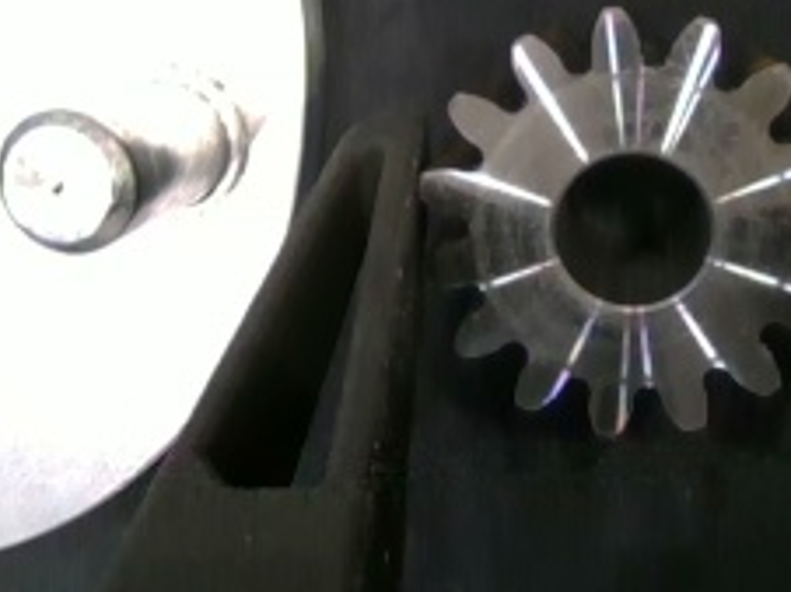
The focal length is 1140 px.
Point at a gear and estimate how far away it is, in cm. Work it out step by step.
Location: (642, 232)
Opposite edges: (613, 8), (662, 401)
Span in the image = √((662 − 613)² + (401 − 8)²) = 396 px
Physical span ≈ 4.1 cm
Distance from the camera = focal length × physical span ÷ span in the image = 1140 × 4.1 ÷ 396 = 11.8 cm
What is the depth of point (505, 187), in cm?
11.3
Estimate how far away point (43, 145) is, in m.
0.106
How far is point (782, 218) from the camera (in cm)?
11.1
